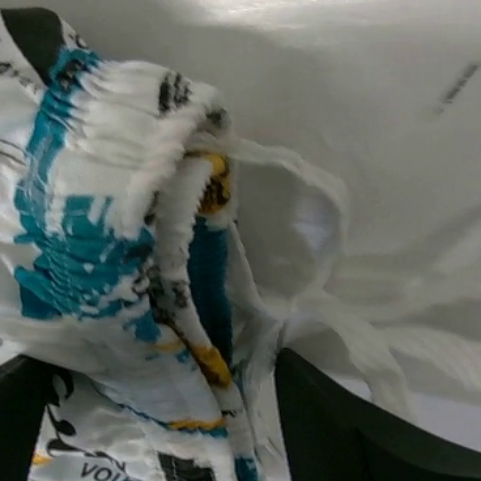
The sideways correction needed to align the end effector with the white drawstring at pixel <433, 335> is 6.5 cm to the right.
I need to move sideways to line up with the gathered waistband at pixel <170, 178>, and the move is 0.4 cm to the right.
